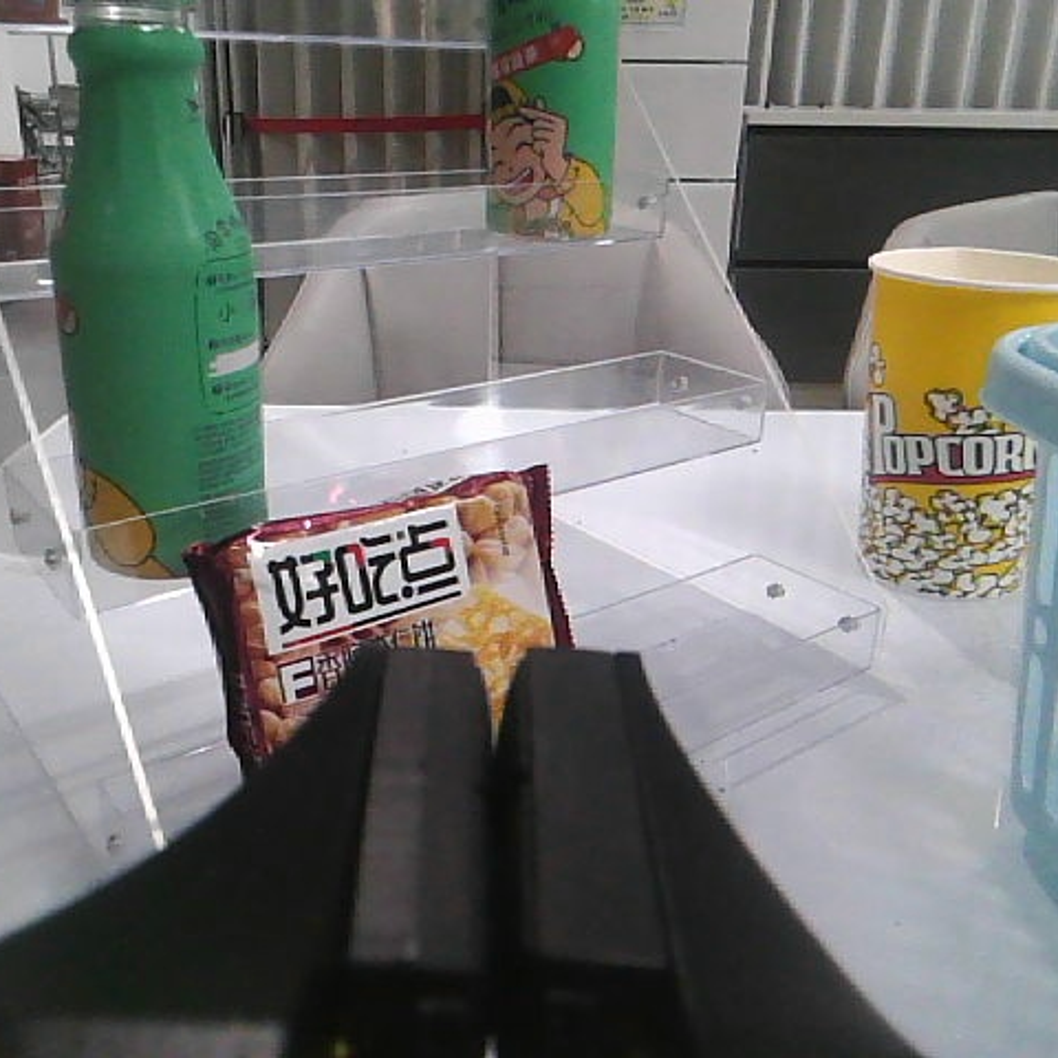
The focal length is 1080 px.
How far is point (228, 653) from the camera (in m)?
0.347
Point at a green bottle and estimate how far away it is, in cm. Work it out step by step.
Pixel: (157, 309)
Edges: (53, 298), (256, 272)
Size in pixels = √((256 − 53)² + (298 − 272)²) = 205 px
Actual size ≈ 6.5 cm
Depth = focal length × actual size ÷ size in pixels = 1080 × 6.5 ÷ 205 = 34.2 cm
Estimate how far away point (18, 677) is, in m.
0.509
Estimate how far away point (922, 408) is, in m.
0.567
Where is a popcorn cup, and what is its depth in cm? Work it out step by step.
Pixel: (962, 422)
Edges: (954, 595), (997, 250)
Size in pixels = √((997 − 954)² + (595 − 250)²) = 348 px
Actual size ≈ 19.4 cm
Depth = focal length × actual size ÷ size in pixels = 1080 × 19.4 ÷ 348 = 60.2 cm
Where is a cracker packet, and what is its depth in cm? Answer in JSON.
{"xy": [393, 611], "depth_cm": 37.0}
